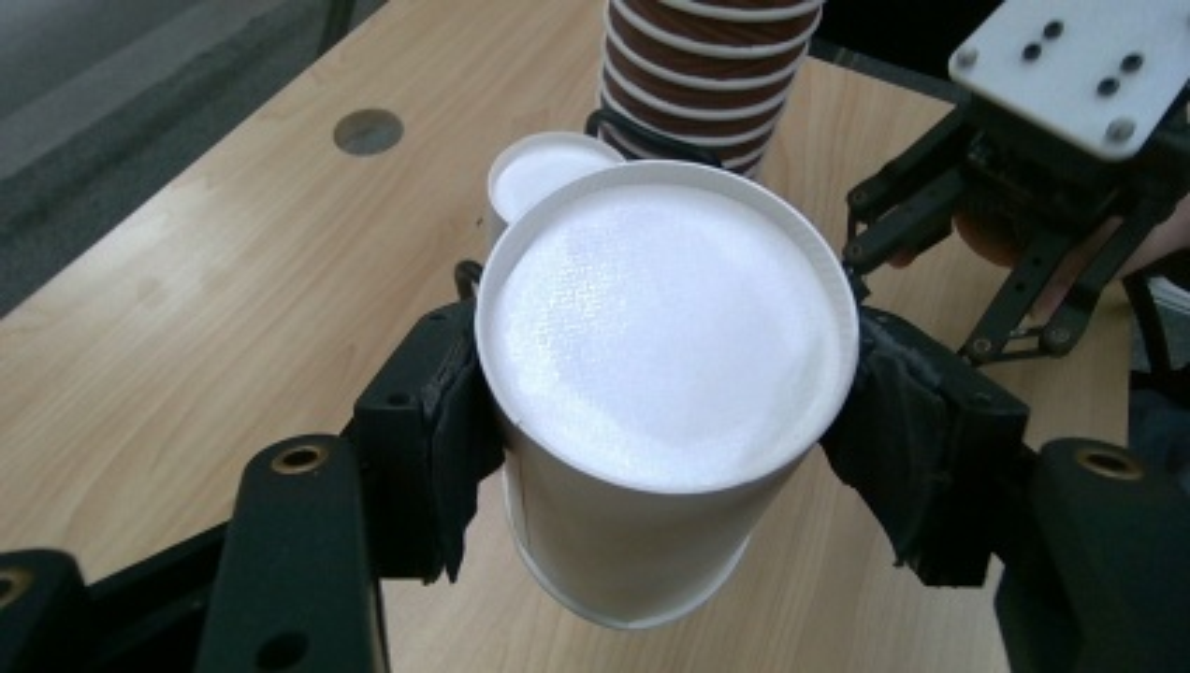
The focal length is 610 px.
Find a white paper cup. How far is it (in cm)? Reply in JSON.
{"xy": [666, 329], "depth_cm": 8.2}
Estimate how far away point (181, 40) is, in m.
1.467
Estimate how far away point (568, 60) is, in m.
0.487
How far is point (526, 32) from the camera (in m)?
0.505
